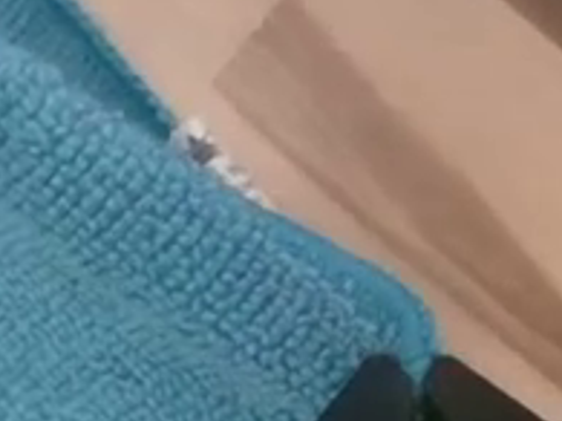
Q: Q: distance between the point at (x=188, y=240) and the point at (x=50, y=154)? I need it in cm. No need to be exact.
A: 2 centimetres
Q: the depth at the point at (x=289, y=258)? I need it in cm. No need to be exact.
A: 13 centimetres
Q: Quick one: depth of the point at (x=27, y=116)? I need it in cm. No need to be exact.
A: 14 centimetres
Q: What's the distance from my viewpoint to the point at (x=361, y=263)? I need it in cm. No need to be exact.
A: 14 centimetres
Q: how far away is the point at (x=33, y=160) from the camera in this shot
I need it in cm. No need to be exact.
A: 14 centimetres
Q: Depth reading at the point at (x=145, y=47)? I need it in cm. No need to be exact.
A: 14 centimetres
